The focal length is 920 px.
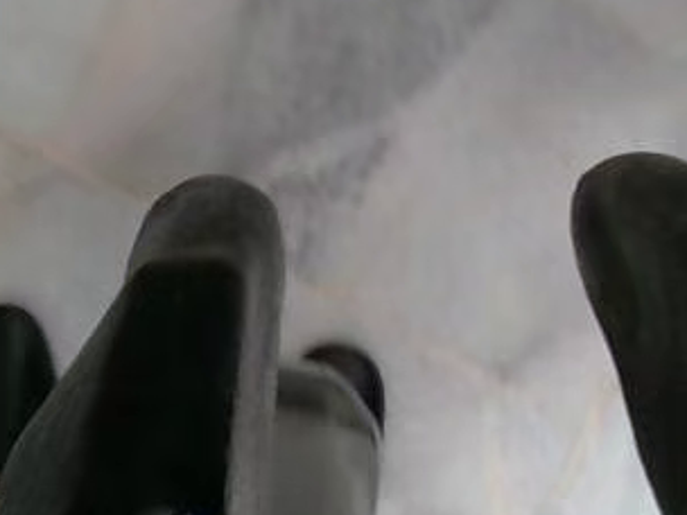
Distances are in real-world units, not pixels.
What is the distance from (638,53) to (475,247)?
0.17m

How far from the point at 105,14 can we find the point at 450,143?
0.881 feet

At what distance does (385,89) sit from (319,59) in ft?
0.17

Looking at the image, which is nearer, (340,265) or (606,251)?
(606,251)

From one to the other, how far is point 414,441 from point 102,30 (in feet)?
1.21

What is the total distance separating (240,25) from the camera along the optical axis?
64.3 cm

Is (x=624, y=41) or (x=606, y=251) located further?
(x=624, y=41)

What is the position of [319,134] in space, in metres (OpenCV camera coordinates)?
(-0.017, -0.088, 0.642)

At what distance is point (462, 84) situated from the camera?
2.068 feet

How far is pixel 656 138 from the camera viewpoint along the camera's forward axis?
61.9cm

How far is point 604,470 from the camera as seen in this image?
2.075 feet

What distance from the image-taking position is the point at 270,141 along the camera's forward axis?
2.118 feet

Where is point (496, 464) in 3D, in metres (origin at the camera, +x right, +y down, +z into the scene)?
(0.104, 0.140, 0.639)

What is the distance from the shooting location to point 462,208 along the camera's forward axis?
636 millimetres

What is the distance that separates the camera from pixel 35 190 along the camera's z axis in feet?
2.16

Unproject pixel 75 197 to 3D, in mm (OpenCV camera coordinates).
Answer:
(-194, -44, 656)

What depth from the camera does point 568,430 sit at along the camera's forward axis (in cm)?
63.3

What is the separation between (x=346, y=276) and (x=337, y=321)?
0.03 meters

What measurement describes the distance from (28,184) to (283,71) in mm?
204

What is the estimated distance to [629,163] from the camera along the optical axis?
100mm

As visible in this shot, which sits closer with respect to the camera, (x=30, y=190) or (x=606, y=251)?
(x=606, y=251)
